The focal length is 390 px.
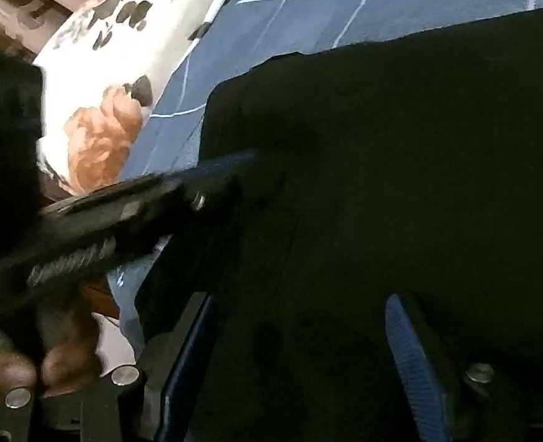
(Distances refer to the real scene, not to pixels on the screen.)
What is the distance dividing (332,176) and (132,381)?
10.7 cm

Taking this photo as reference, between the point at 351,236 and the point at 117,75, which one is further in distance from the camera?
the point at 117,75

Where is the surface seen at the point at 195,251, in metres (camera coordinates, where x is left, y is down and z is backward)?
(0.041, 0.016, -0.202)

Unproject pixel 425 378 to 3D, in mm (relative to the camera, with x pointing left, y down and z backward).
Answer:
(-34, 36, -78)

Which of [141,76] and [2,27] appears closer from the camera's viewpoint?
[141,76]

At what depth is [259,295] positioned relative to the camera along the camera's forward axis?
0.517 ft

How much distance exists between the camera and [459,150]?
0.114 meters

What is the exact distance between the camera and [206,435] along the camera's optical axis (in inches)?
5.68

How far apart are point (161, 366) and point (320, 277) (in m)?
0.071

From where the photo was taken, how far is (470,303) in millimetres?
97

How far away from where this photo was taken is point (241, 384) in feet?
0.478

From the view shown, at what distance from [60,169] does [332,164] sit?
21.11 inches

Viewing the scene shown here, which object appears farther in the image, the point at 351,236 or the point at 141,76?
the point at 141,76

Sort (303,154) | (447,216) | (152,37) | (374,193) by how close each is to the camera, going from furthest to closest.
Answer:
(152,37) → (303,154) → (374,193) → (447,216)

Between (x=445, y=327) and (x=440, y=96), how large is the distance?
3.13 inches

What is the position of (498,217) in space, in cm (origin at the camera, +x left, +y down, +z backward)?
(-6.6, 0.0, -9.8)

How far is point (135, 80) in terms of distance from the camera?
491mm

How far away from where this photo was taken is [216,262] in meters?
0.186

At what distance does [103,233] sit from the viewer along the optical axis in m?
0.129

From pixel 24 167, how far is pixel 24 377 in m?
0.101

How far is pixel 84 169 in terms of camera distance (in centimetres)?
51.7

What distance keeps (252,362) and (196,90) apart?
0.316 metres

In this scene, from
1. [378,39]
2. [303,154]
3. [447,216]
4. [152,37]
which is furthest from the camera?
[152,37]
